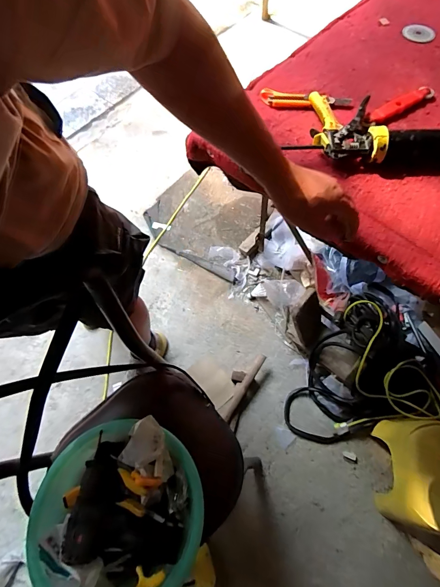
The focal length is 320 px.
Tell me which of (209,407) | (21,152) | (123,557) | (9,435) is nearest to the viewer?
(21,152)

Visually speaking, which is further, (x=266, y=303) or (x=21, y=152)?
(x=266, y=303)

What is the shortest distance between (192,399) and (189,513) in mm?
225

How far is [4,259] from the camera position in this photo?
0.443 m

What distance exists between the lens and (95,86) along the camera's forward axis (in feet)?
6.771

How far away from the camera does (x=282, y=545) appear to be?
3.564ft

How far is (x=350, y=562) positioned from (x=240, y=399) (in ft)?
1.860

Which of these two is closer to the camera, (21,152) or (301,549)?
(21,152)

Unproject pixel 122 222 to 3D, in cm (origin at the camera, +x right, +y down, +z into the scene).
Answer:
(-22.0, -16.5, 74.2)

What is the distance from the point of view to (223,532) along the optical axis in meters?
1.153

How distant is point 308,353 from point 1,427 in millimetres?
1162

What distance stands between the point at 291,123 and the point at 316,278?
75.9cm

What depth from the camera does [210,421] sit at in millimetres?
788

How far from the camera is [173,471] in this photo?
2.131 ft

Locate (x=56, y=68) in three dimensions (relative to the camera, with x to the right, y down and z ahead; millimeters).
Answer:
(-124, -172, 240)

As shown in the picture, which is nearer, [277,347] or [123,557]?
[123,557]

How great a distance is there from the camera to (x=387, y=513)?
1063 millimetres

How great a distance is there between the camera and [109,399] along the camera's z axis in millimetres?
807

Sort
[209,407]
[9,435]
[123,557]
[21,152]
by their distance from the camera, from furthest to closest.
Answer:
[9,435] > [209,407] > [123,557] > [21,152]

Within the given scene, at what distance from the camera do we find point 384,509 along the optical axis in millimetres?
1072

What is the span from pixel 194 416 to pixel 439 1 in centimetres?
126.7

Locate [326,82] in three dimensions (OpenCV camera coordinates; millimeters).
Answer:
(243, -480, 684)

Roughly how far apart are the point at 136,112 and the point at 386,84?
1606 mm
